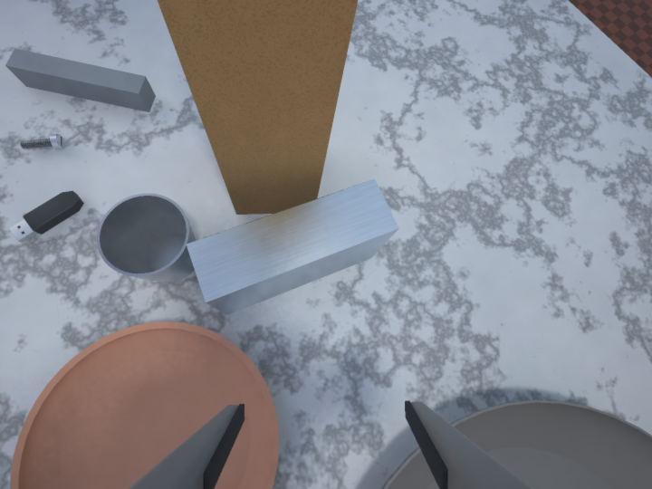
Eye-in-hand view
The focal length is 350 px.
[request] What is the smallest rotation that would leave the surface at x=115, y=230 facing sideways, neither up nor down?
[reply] 6°
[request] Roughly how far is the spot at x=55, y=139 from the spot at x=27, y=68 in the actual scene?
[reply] 58 millimeters
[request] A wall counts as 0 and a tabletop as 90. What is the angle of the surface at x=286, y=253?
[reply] 90°
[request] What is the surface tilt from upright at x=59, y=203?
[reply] 90°
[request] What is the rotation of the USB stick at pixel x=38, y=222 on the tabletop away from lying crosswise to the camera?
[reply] 41°
